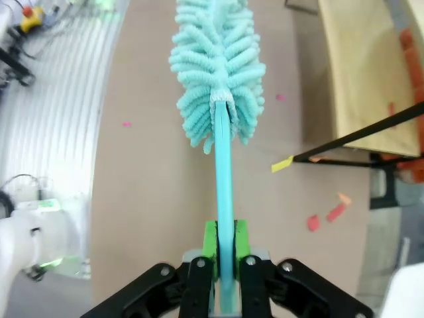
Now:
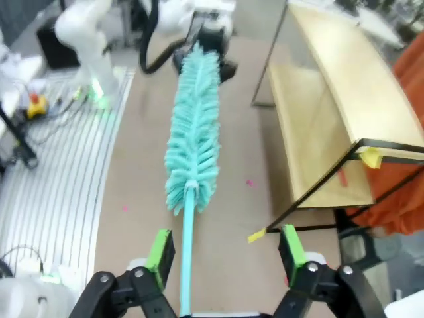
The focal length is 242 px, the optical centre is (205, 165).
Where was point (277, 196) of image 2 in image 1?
[310, 119]
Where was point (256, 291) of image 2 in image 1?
[274, 230]
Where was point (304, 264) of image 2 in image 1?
on the gripper
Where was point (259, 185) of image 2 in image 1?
[290, 102]
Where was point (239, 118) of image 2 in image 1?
[270, 19]
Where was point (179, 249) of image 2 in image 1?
[189, 174]
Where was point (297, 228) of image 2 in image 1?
[329, 162]
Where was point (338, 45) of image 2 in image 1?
out of view
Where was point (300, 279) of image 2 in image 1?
on the gripper
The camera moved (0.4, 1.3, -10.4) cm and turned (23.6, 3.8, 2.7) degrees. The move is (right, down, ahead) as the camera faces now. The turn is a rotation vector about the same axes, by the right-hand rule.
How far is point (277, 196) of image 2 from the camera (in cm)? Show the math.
Match in image 1: (310, 119)
Lens distortion: too large to triangulate
Estimated depth ≈ 56.1 cm
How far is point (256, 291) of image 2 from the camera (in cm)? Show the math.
Match in image 1: (274, 230)
Lens distortion: too large to triangulate
Estimated depth ≈ 45.8 cm
